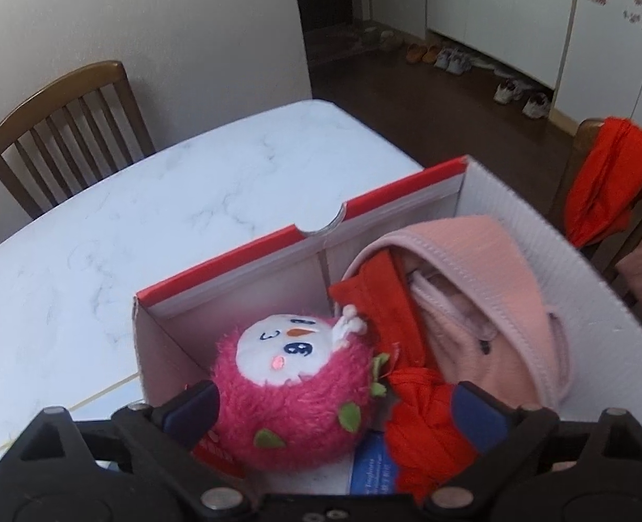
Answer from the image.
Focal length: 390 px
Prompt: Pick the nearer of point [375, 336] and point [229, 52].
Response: point [375, 336]

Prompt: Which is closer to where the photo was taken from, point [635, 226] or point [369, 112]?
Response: point [635, 226]

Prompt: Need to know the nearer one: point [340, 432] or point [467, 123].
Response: point [340, 432]

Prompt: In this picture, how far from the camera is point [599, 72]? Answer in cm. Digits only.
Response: 120.7

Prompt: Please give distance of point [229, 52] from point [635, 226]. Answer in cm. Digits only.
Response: 105.5

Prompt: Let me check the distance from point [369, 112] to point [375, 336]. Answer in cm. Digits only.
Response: 173.7

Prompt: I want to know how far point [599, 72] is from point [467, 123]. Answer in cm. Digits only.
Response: 68.4

